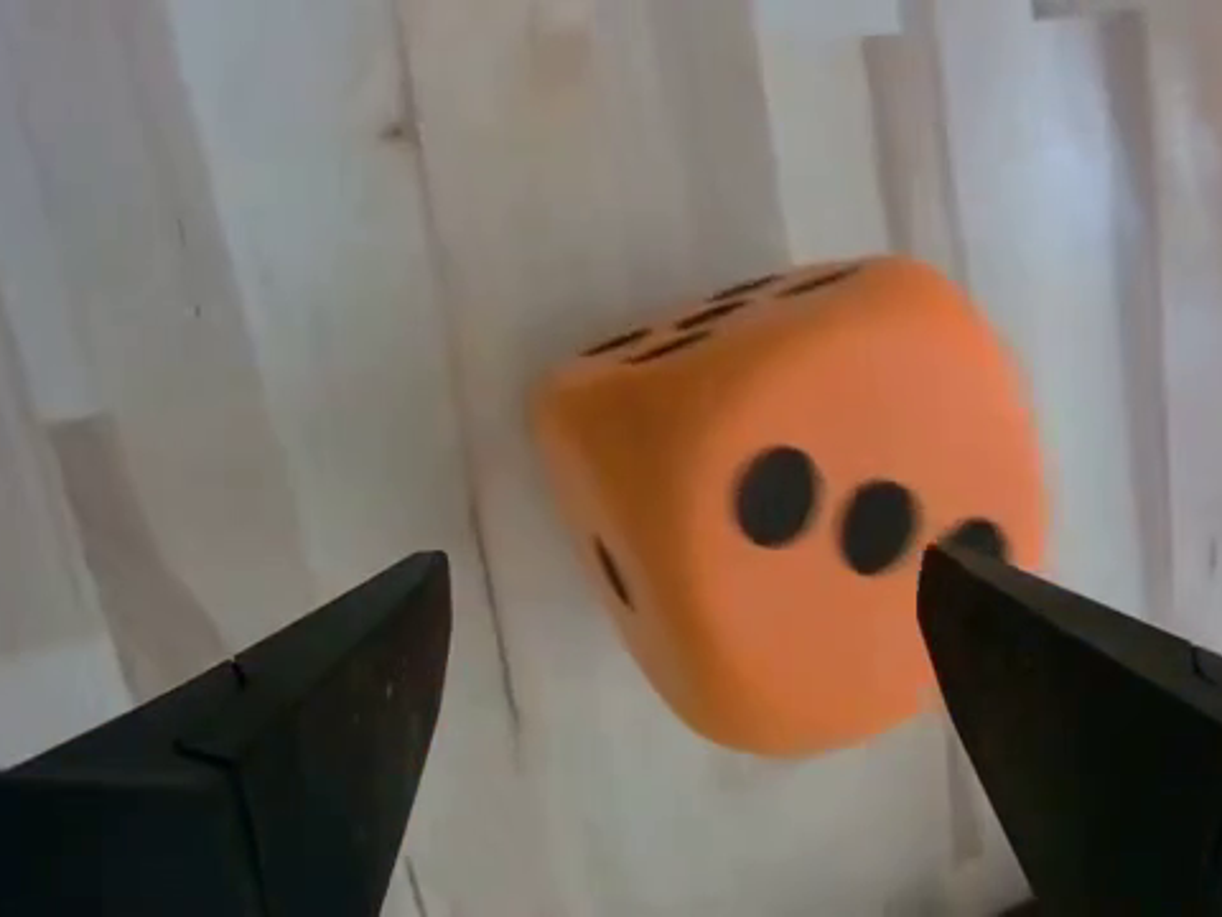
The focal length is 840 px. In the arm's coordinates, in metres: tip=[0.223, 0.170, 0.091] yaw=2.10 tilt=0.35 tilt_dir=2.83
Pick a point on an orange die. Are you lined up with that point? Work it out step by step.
Orange die: pixel (798, 538)
Spot straight below the gripper: (643, 542)
Gap right in the picture ≈ 0.026 m
Gap up in the picture ≈ 0.000 m
Picture right, in the arm's axes = (cos(yaw), sin(yaw)) = (cos(2.10), sin(2.10)) = (-0.505, 0.863)
Picture up, in the arm's axes = (-sin(yaw), cos(yaw)) = (-0.863, -0.505)
Move = gap right × picture right + gap up × picture up = 0.026 × (-0.505, 0.863) + 0.000 × (-0.863, -0.505) = (-0.013, 0.022) m
Goal = tip + move = (0.223, 0.170) + (-0.013, 0.022) = (0.210, 0.192) m
Length of the move = √((-0.013)² + 0.022²) = 0.026 m
Lined up (within 0.02 m)? 0.026 ≥ 0.02, so no
